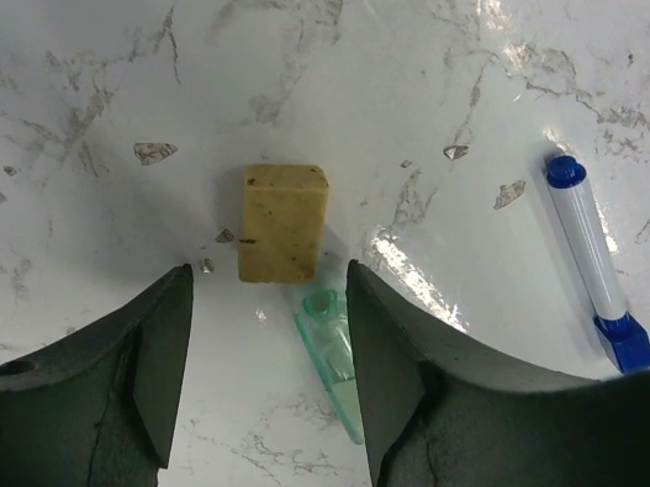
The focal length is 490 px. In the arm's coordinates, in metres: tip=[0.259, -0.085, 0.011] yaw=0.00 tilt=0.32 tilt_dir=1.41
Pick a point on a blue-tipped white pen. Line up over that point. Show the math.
Blue-tipped white pen: pixel (624, 337)
Where the gripper would land: (268, 275)
Error right in the image ≈ 0.127 m
Error up in the image ≈ -0.033 m
Image right, in the arm's axes = (cos(yaw), sin(yaw)) = (cos(0.00), sin(0.00)) = (1.000, 0.000)
Image up, in the arm's axes = (-sin(yaw), cos(yaw)) = (0.000, 1.000)
Move = error right × image right + error up × image up = 0.127 × (1.000, 0.000) + (-0.033) × (0.000, 1.000) = (0.127, -0.033) m
Target = tip + move = (0.259, -0.085) + (0.127, -0.033) = (0.386, -0.118) m
Length of the move = √(0.127² + (-0.033)²) = 0.131 m
Already lined up (within 0.02 m)? 0.131 ≥ 0.02, so no
